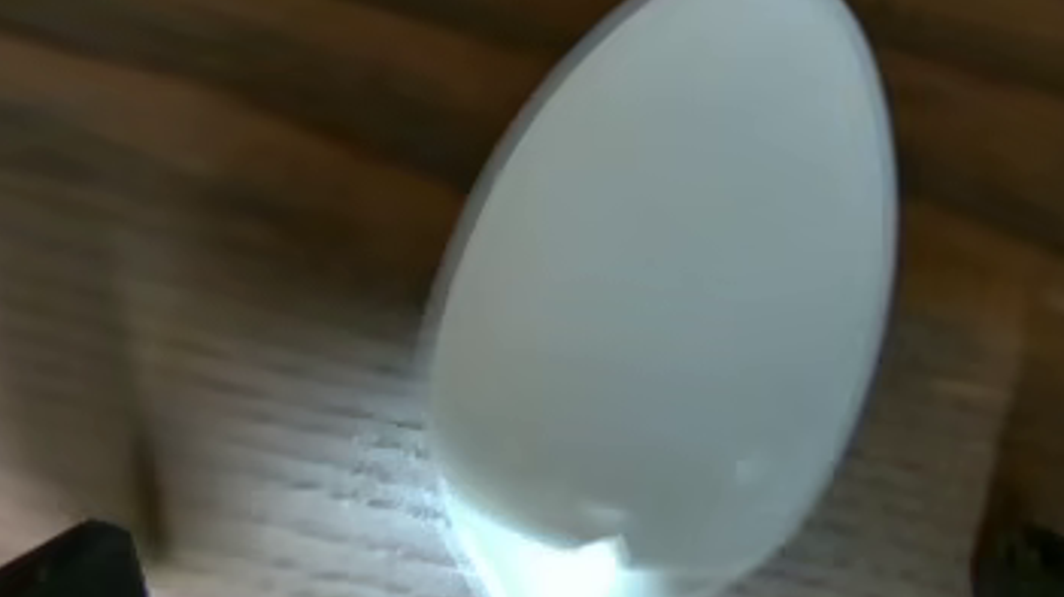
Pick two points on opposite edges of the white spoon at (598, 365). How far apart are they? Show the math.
Actual size ≈ 4.1 cm
Edge pixels: (431, 365), (871, 365)
Size in the image = 871 - 431 = 440 px
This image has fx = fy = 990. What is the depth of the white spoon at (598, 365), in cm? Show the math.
Depth = focal length * actual size / size in the image = 990 * 4.1 / 440 = 9.2 cm
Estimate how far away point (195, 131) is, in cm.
8.7
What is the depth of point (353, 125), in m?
0.086
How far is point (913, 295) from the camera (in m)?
0.090
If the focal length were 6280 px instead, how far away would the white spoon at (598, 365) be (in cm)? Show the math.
Depth = focal length * actual size / size in the image = 6280 * 4.1 / 440 = 58.5 cm
